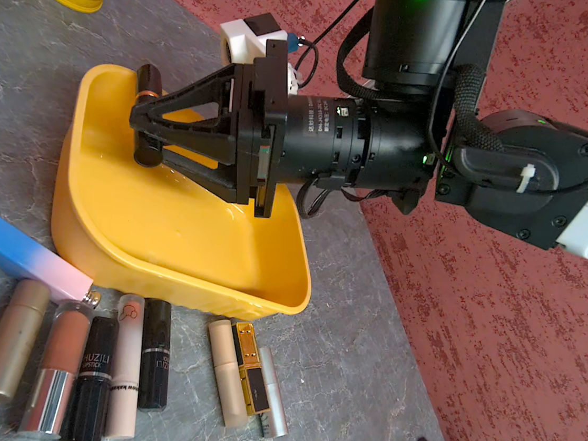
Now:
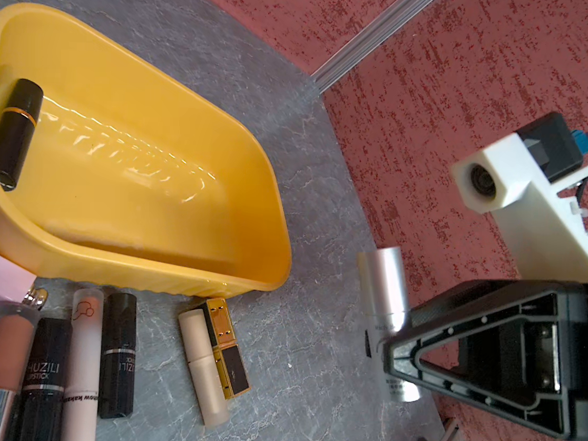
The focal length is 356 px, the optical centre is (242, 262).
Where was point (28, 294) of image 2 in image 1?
[86, 295]
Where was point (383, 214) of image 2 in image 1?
[392, 246]
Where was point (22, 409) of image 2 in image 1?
[78, 391]
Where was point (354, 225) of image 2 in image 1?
[364, 254]
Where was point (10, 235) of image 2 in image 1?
[82, 245]
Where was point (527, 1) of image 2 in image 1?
[527, 56]
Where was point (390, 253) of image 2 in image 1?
moved
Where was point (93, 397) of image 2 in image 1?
[135, 387]
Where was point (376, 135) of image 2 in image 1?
hidden
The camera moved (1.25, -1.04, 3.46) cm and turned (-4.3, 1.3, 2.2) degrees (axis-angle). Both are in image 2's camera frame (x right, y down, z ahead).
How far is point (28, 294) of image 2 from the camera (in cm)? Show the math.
In image 1: (86, 295)
Lens distortion: small
Without the rotation = (86, 295) rotated by (4.3, -1.3, -2.2) degrees = (78, 275)
Disparity in x = 78 - 28 = 50 px
Pixels from centre = 78 - 242 = -164 px
Depth = (focal length × move right - pixels from centre × move ahead) / disparity = (356 × 1.25 - (-164) × 3.46) / 50 = (445 - (-567.44)) / 50 = 1012.44 / 50 = 20.2 cm
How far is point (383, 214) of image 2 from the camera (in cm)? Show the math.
In image 1: (392, 246)
Lens distortion: small
Without the rotation = (392, 246) rotated by (4.3, -1.3, -2.2) degrees = (382, 214)
Disparity in x = 382 - 383 = -1 px, too small to triangulate
Estimated depth ≈ 76.6 cm
